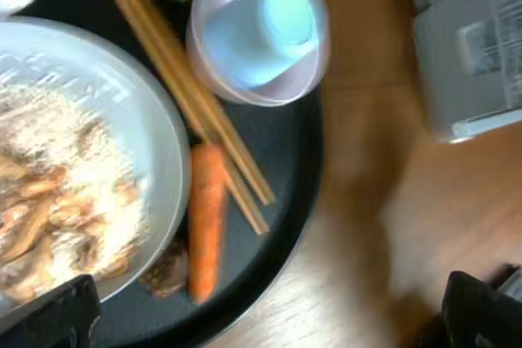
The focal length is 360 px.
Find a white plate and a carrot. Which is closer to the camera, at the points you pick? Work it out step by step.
White plate: at (35, 51), depth ≈ 23.5 cm
Carrot: at (205, 210), depth ≈ 27.6 cm
Depths: 23.5 < 27.6
Answer: white plate
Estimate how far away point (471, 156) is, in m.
0.56
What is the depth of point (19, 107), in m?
0.23
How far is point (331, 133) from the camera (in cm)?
39.7
